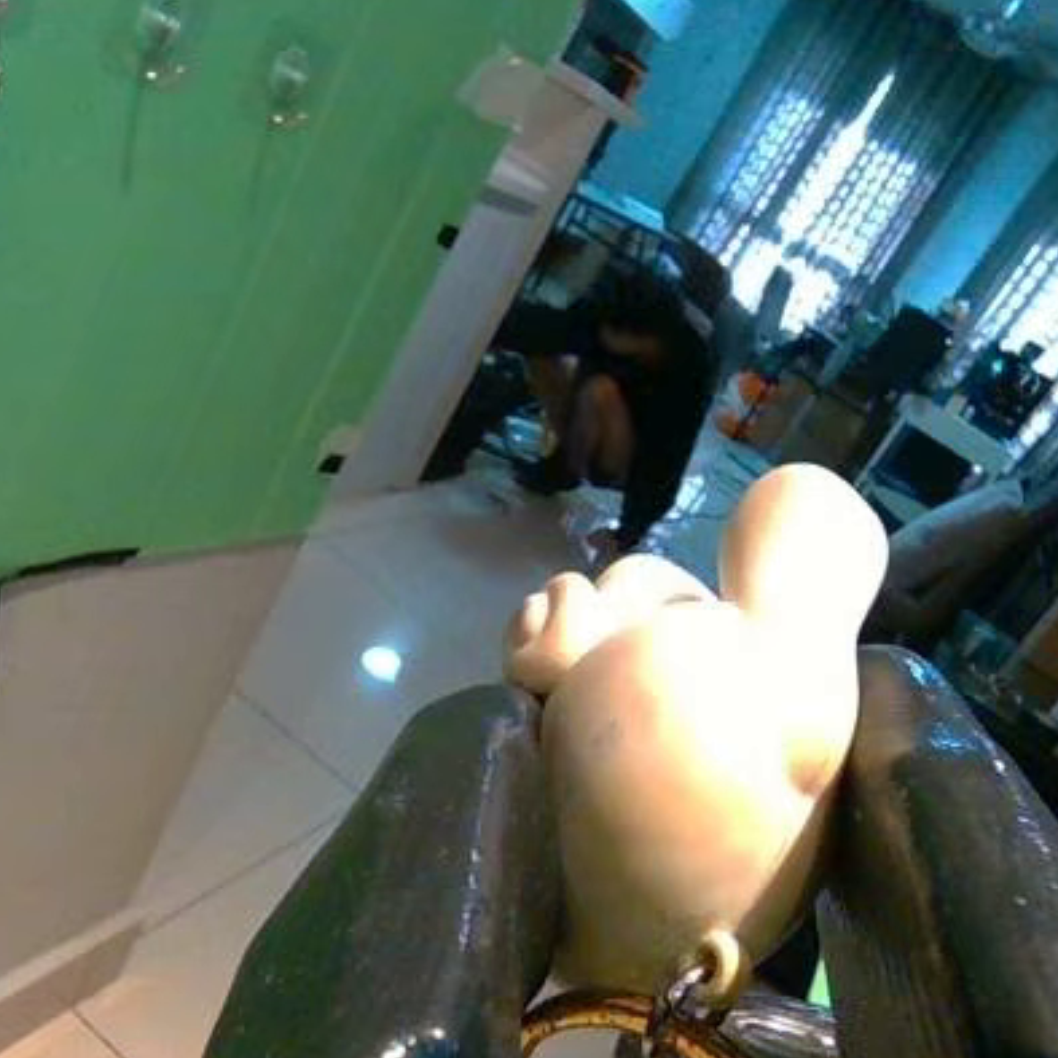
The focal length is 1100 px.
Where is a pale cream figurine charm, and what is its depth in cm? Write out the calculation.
Position in the image: (702, 710)
Endpoints: (537, 695), (846, 753)
Size in the image = sqrt((846 - 537)^2 + (753 - 695)^2) = 314 px
True size ≈ 2.4 cm
Depth = focal length * true size / size in the image = 1100 * 2.4 / 314 = 8.4 cm
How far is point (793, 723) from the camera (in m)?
0.082
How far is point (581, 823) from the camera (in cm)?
8.1
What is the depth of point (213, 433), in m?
0.689
